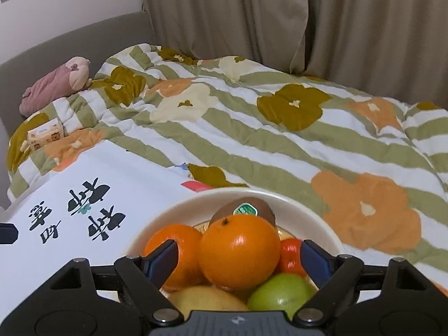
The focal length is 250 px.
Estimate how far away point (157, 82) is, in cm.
102.6
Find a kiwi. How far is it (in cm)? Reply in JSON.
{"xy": [245, 205], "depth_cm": 22.0}
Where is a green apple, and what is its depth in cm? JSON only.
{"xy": [285, 291], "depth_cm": 14.9}
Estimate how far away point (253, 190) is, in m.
0.246
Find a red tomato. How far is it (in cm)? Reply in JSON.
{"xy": [289, 263], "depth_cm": 18.6}
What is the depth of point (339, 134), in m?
0.620
